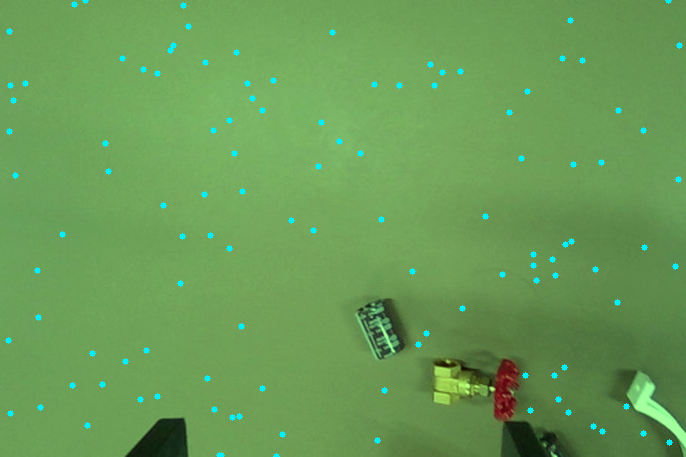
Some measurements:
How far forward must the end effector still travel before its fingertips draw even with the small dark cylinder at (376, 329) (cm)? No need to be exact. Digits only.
30

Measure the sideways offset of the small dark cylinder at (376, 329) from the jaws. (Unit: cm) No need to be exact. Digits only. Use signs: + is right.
+1

